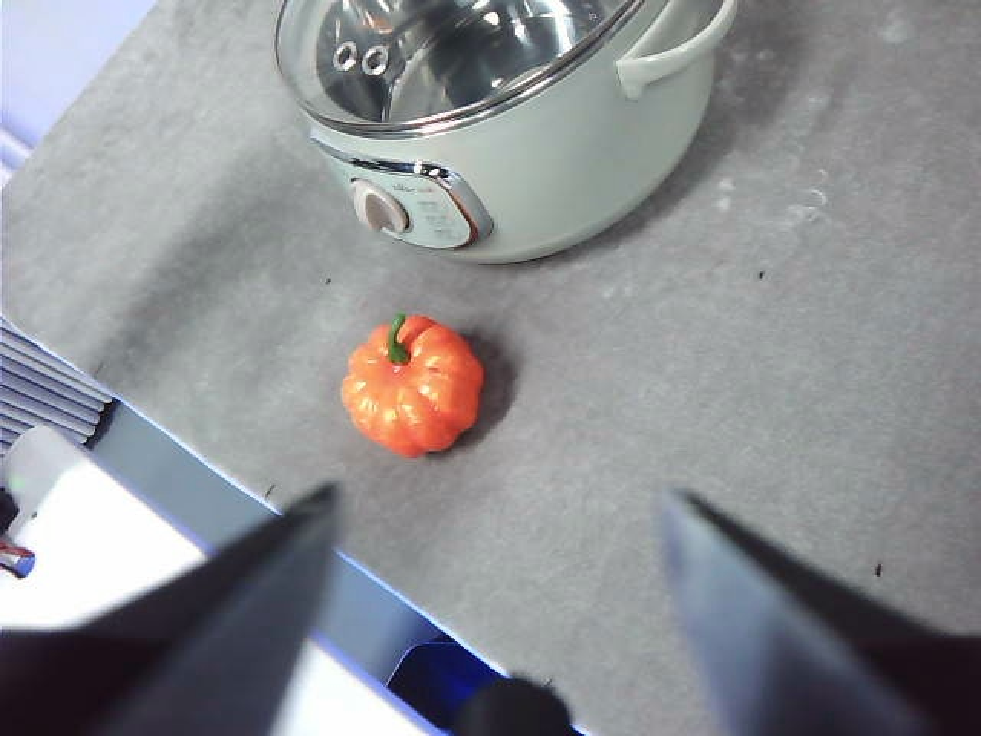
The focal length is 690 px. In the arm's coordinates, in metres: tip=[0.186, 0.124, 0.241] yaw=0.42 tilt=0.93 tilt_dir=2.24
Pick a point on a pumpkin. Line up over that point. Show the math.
Pumpkin: at (411, 385)
Where the gripper would land: (654, 657)
Error right in the image ≈ -0.112 m
Error up in the image ≈ 0.137 m
Image right, in the arm's axes = (cos(yaw), sin(yaw)) = (cos(0.42), sin(0.42)) = (0.913, 0.408)
Image up, in the arm's axes = (-sin(yaw), cos(yaw)) = (-0.408, 0.913)
Move = error right * image right + error up * image up = -0.112 * (0.913, 0.408) + 0.137 * (-0.408, 0.913) = (-0.158, 0.079) m
Target = tip + move = (0.186, 0.124) + (-0.158, 0.079) = (0.028, 0.203) m
Distance to move = sqrt((-0.158)^2 + 0.079^2) = 0.177 m
Lined up before moving (within 0.02 m)? 0.177 >= 0.02, so no
